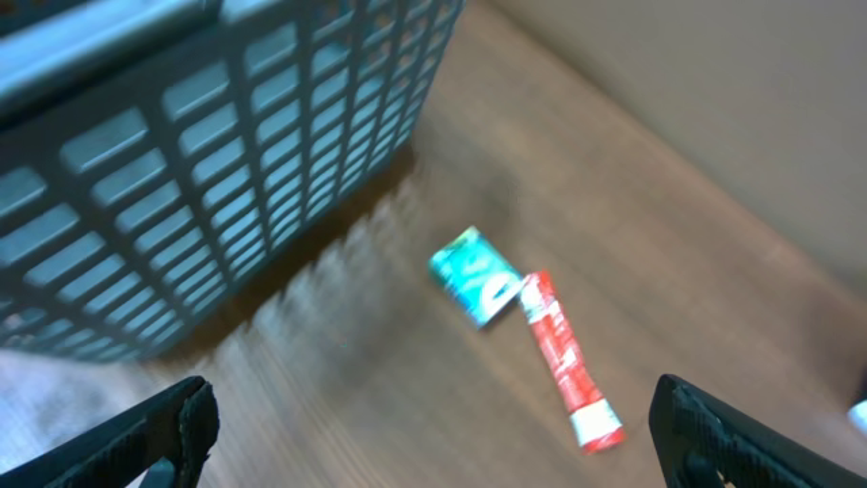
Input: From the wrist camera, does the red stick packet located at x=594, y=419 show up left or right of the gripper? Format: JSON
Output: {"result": "right"}
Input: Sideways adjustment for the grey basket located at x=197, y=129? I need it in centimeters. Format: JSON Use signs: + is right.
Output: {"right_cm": -9.4}
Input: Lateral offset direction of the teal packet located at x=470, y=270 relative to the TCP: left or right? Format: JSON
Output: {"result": "right"}
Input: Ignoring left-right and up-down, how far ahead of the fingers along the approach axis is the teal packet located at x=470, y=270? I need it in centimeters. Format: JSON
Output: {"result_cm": 26.5}
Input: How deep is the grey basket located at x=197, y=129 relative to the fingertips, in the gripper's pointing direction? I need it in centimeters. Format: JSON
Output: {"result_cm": 10.5}
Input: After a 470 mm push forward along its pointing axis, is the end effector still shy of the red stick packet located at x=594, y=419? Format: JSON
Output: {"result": false}
